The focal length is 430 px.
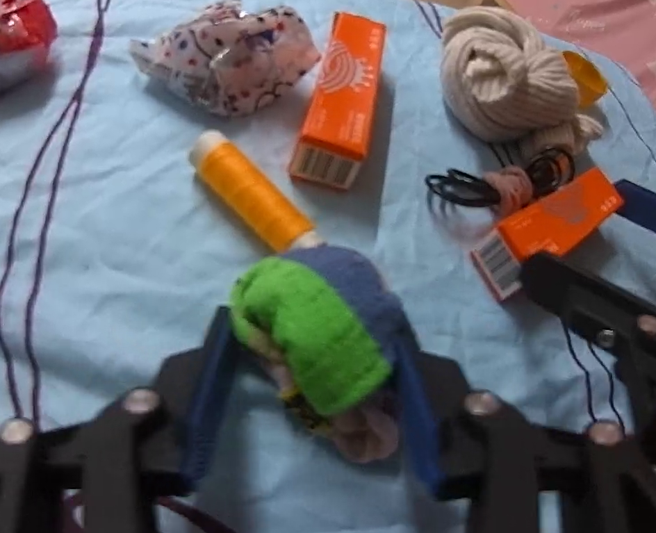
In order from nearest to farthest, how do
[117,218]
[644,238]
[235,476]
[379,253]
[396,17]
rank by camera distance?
[235,476], [117,218], [379,253], [644,238], [396,17]

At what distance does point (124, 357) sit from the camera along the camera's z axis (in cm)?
11.5

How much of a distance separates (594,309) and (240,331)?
103mm

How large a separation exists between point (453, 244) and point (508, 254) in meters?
0.026

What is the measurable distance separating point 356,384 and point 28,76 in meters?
0.185

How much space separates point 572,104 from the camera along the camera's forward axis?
7.01 inches

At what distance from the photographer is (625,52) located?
41.38 inches

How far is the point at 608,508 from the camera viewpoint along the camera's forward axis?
0.053 m

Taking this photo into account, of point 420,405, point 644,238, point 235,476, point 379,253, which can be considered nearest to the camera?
point 420,405

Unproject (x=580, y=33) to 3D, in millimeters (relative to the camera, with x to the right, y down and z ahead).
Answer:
(928, -807, 1175)

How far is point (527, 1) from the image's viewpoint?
1.330 metres

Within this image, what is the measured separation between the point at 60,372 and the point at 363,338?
3.51 inches

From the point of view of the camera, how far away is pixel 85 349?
112 millimetres

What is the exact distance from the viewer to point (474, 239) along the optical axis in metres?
0.169

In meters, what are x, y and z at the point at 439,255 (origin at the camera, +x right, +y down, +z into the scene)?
(0.043, -0.004, 0.161)

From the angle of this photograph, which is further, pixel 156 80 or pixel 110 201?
pixel 156 80

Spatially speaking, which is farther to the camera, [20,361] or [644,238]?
[644,238]

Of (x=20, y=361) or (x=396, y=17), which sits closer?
(x=20, y=361)

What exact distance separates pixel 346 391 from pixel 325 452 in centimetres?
3.2

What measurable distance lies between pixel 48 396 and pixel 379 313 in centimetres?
9.9

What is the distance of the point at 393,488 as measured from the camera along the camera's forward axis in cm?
11.9

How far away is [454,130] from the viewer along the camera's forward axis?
196 mm

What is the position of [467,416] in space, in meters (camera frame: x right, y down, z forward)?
(0.028, 0.030, 0.079)
